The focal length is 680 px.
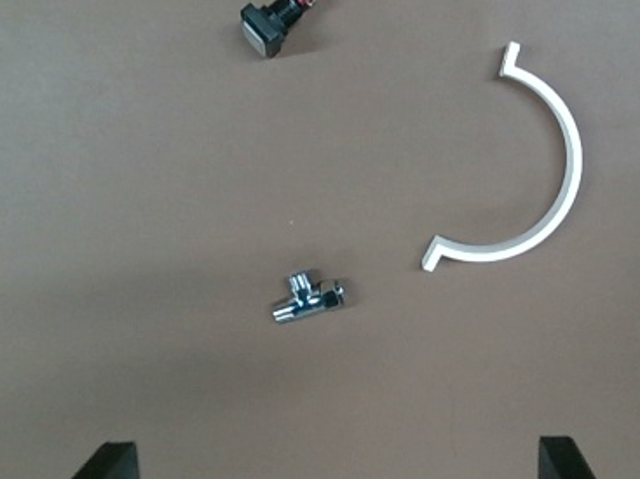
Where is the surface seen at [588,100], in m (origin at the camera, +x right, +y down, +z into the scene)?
(0.217, -0.113, 0.523)

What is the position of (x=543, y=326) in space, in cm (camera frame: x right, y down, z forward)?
(18.9, 7.4, 56.0)

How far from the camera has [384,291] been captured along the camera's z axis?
0.572m

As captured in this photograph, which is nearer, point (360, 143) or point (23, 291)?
point (360, 143)

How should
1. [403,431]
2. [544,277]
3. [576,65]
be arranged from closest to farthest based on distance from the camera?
[576,65]
[544,277]
[403,431]

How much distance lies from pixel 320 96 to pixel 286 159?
58 millimetres

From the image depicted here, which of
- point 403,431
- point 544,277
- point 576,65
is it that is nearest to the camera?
point 576,65

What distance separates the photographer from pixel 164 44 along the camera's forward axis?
558 mm

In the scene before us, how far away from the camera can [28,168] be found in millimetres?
591

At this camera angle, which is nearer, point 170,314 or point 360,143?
point 360,143

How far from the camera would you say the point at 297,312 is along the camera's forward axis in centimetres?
57.4

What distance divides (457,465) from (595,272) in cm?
20.6

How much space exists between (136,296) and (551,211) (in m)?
0.357

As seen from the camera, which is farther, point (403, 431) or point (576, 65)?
point (403, 431)

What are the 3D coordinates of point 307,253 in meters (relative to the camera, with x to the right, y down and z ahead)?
(-0.009, 0.011, 0.574)

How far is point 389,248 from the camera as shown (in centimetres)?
56.4

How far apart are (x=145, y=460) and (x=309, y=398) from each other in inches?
6.21

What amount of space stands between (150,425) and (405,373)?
0.749 feet

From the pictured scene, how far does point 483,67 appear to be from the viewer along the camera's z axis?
1.734ft

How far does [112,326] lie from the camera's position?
60.6 cm

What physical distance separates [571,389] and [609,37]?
0.970 feet

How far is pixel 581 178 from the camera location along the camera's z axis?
0.534m

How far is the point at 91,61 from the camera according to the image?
22.35 inches
